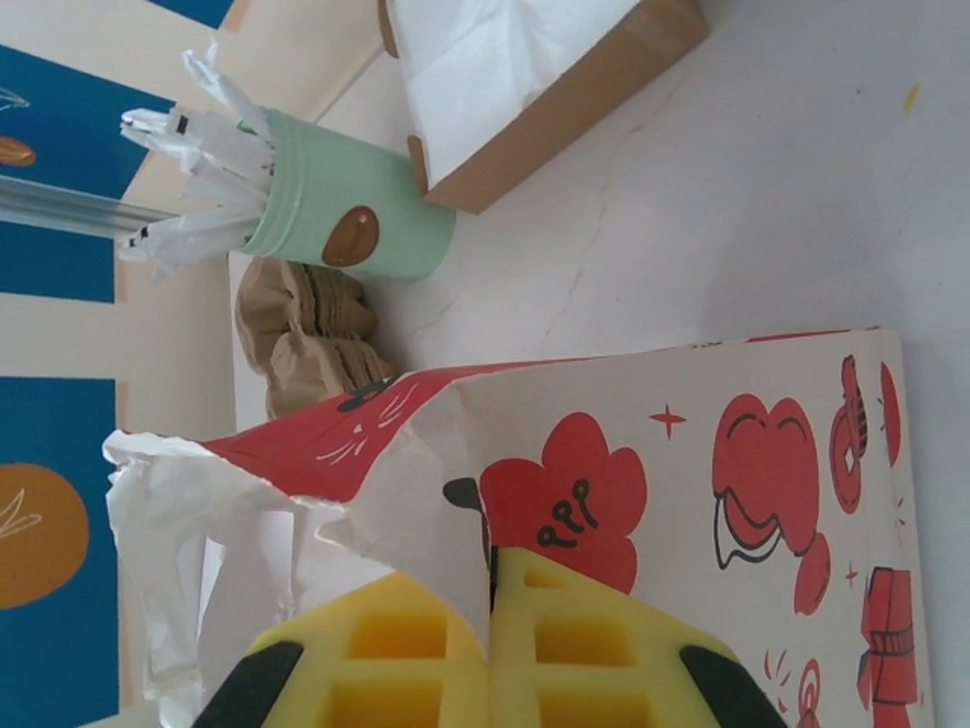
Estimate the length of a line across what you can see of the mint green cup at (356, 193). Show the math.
True span ≈ 9.5 cm
Edges: (343, 269), (365, 144)
Span in pixels = √((365 - 343)² + (269 - 144)²) = 127 px
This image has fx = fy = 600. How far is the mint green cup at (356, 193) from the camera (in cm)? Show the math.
Depth = focal length × true span / span in pixels = 600 × 9.5 / 127 = 44.9 cm
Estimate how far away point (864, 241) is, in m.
0.276
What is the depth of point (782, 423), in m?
0.176
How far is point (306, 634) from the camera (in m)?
0.066
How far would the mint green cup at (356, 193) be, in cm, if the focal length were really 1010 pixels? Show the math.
Depth = focal length × true span / span in pixels = 1010 × 9.5 / 127 = 75.6 cm
